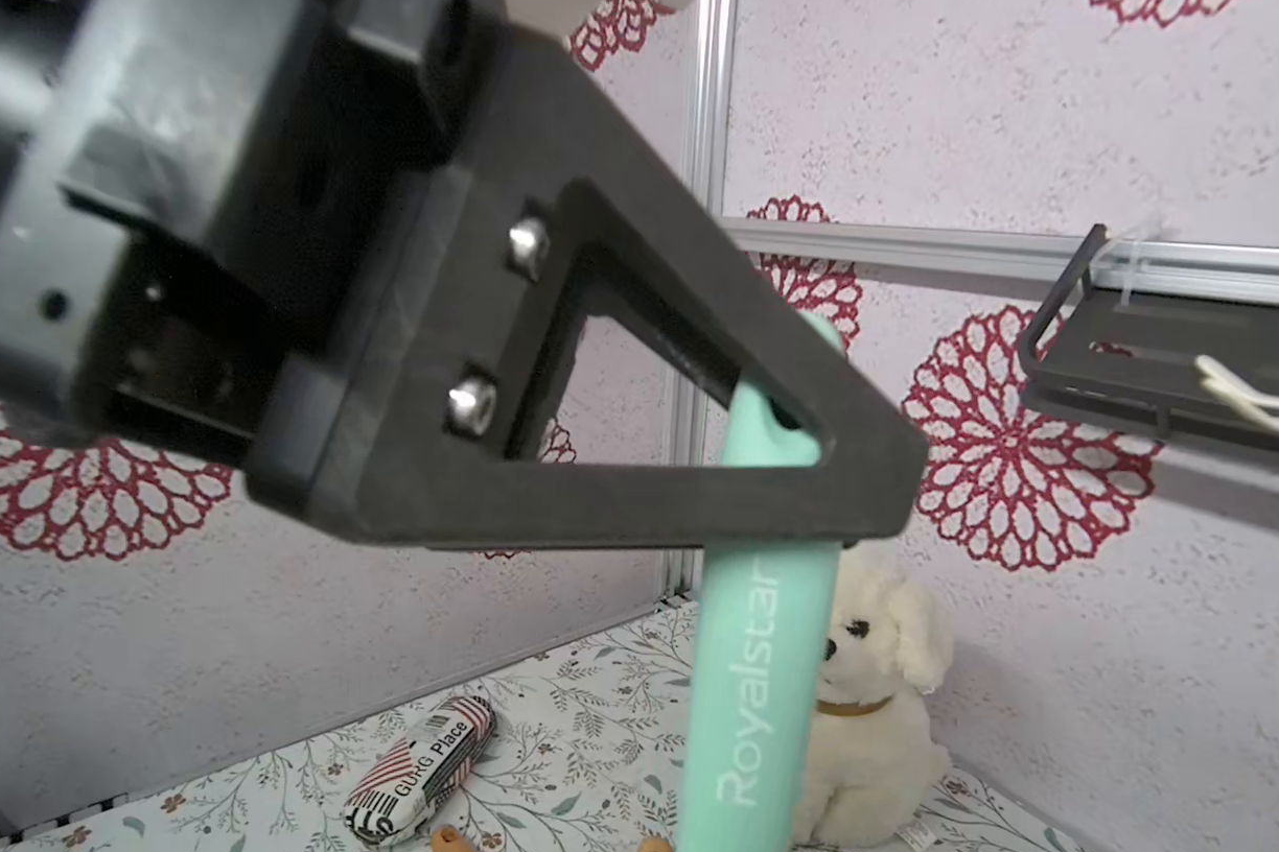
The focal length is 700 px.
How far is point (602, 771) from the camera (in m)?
0.62
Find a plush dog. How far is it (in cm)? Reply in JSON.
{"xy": [873, 728], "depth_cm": 52.7}
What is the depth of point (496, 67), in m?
0.08
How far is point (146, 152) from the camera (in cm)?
6.6
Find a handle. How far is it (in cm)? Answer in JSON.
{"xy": [742, 728], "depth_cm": 10.0}
